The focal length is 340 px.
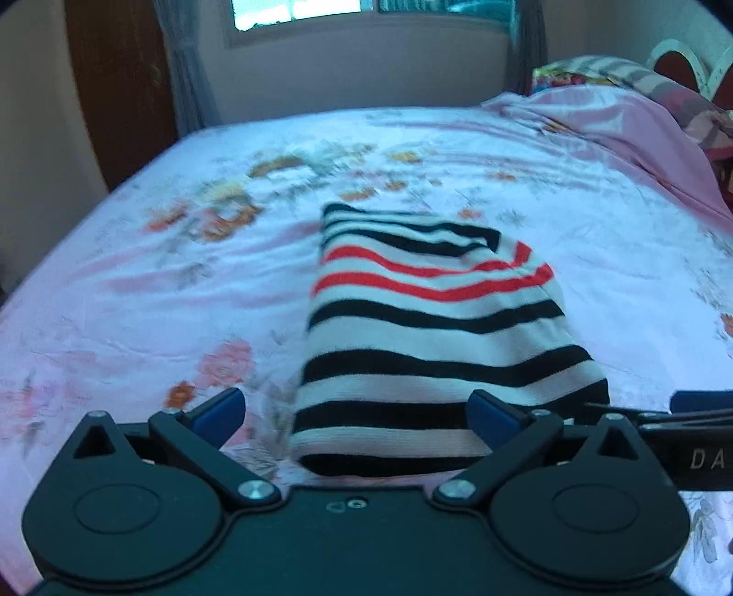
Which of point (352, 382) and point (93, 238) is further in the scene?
point (93, 238)

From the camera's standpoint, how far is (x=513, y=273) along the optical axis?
276mm

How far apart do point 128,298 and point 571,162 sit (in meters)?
0.86

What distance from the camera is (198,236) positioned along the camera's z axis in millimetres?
471

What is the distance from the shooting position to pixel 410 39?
4.505 ft

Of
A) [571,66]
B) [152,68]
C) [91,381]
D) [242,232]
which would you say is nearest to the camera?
[91,381]

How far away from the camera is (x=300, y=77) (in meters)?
1.53

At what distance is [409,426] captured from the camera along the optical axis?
189 mm

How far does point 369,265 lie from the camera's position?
28.5 cm

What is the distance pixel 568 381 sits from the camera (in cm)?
19.6

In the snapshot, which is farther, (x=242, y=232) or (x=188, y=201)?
(x=188, y=201)

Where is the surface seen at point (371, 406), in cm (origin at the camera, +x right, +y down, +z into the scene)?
(0.9, 5.6, 19.2)

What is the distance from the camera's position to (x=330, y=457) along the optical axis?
0.18 metres

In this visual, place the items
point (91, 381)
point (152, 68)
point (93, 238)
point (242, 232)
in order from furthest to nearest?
point (152, 68)
point (93, 238)
point (242, 232)
point (91, 381)

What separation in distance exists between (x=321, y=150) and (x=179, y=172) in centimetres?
38.7

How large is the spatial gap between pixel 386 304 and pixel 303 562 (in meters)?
0.21

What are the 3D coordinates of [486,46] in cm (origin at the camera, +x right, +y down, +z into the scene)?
(70.5, -143.7, 134.0)

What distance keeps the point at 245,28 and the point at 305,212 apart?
1.79 meters

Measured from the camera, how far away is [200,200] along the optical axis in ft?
1.90

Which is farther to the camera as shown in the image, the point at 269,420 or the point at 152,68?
the point at 152,68

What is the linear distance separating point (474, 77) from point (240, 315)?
1.87 m

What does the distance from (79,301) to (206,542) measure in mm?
531

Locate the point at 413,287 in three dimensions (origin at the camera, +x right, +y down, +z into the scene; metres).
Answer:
(0.045, -0.018, 0.271)
